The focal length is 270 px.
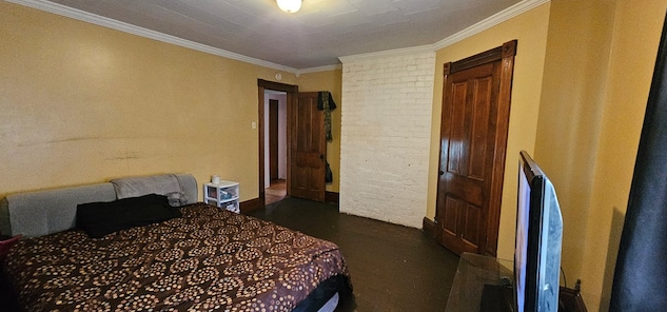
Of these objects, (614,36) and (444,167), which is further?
(444,167)

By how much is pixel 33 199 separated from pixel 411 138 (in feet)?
12.4

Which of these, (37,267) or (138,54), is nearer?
(37,267)

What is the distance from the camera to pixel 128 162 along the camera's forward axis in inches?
113

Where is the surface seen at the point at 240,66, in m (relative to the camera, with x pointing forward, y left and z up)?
(3.98, 1.37, 1.32)

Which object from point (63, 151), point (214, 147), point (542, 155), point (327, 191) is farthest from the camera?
point (327, 191)

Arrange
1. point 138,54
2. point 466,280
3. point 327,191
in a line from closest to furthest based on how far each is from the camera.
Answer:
point 466,280, point 138,54, point 327,191

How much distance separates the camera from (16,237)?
1.98 metres

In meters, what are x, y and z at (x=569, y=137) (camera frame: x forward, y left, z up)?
(1.92, -1.68, 0.13)

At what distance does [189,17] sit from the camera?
2542 millimetres

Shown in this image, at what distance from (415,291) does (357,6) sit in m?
2.44

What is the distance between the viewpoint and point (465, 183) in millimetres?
2816

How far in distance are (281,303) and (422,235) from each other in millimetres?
2451

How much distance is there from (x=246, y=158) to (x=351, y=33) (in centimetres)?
243

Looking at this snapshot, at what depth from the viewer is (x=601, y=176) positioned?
1666mm

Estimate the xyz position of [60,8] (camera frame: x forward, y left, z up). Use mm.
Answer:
(2336, 2382, 1283)

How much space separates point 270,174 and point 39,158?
443 centimetres

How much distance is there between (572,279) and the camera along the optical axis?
1.93 meters

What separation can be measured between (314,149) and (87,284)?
11.8 feet

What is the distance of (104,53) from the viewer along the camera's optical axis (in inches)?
104

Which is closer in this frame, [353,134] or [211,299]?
[211,299]

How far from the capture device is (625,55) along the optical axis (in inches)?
58.3

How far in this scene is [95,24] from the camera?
2.57 meters
